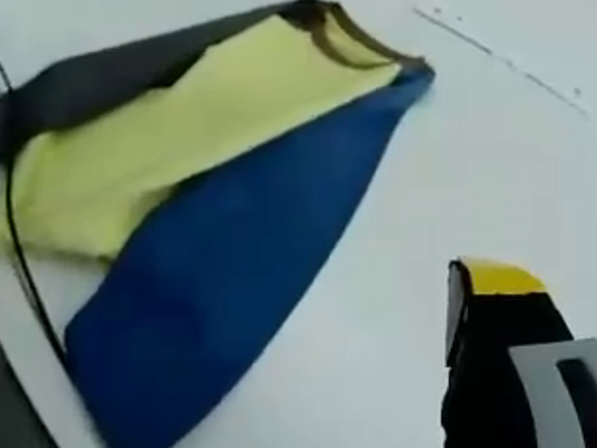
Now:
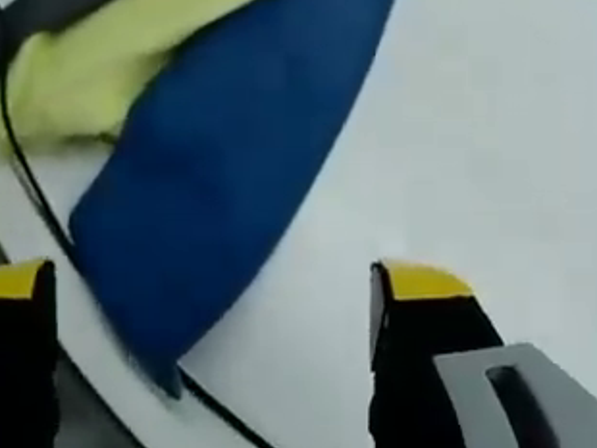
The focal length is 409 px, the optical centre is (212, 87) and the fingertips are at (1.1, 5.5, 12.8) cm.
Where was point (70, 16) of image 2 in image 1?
[80, 116]
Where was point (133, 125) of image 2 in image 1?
[130, 254]
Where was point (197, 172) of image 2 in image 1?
[183, 305]
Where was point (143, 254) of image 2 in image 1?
[129, 375]
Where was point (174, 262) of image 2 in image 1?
[155, 385]
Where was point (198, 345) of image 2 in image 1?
out of view
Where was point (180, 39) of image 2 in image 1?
[183, 176]
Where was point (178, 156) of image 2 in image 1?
[167, 290]
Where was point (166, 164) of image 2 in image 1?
[156, 297]
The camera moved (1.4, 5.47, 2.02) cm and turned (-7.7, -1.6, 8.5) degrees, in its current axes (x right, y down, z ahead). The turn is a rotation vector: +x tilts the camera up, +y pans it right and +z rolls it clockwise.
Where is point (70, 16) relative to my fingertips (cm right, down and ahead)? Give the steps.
In image 1: (80, 116)
Lens distortion: too large to triangulate
Estimated depth ≈ 31.9 cm
Right of the camera ≈ -11.7 cm
Down from the camera ≈ -5.9 cm
From the fingertips = (right, down, depth) - fingertips = (-11.7, -5.9, 31.9) - (1.1, 5.5, 12.8) = (-12.8, -11.4, 19.1) cm
Is that point where the fingertips would close? no
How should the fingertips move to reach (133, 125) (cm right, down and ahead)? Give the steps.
In image 1: (130, 254)
Lens distortion: too large to triangulate
Estimated depth ≈ 22.1 cm
Right of the camera = (x - centre x) · depth / focal length = (133 - 212) · 22.1 / 409 = -4.3 cm
Down from the camera = (y - centre y) · depth / focal length = (125 - 87) · 22.1 / 409 = 2.1 cm
From the fingertips = (right, down, depth) - fingertips = (-4.3, 2.1, 22.1) - (1.1, 5.5, 12.8) = (-5.4, -3.4, 9.3) cm
Is that point where the fingertips would close? no
